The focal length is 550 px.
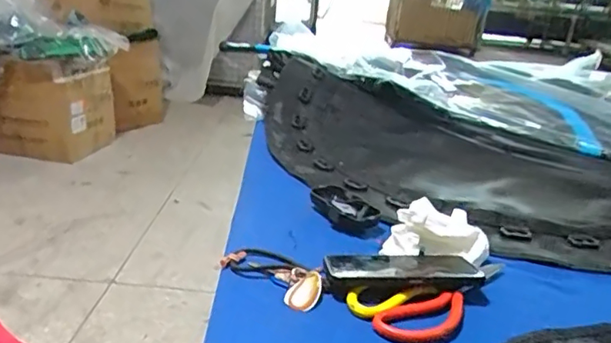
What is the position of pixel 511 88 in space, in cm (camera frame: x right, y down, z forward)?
(50.4, -20.4, 134.3)

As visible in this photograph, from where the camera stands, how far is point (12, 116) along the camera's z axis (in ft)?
8.283

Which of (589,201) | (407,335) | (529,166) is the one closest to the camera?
(407,335)

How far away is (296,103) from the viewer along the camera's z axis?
3.535ft

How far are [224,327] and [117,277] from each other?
1.406 metres

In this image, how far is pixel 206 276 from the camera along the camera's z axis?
180.9 centimetres

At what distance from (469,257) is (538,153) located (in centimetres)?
51.2

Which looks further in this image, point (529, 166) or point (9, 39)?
point (9, 39)

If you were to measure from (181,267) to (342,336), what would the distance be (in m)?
1.444

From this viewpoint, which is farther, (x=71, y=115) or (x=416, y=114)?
(x=71, y=115)

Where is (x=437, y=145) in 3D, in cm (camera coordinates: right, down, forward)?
(26.4, -5.2, 109.9)

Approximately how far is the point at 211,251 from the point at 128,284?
294 millimetres

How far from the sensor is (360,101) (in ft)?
3.594

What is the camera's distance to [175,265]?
74.24 inches

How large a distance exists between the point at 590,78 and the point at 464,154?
0.588 metres

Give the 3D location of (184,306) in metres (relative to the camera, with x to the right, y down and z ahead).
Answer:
(-0.381, 0.424, 1.723)

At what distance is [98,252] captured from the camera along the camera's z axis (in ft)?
7.082

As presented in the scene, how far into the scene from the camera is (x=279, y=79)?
1.147 metres

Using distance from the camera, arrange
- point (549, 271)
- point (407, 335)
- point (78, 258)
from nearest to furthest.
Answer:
point (407, 335) < point (549, 271) < point (78, 258)

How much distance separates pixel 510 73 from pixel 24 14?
2.078 meters

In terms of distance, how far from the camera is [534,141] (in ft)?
3.579

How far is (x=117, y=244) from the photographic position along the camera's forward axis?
2.188 m
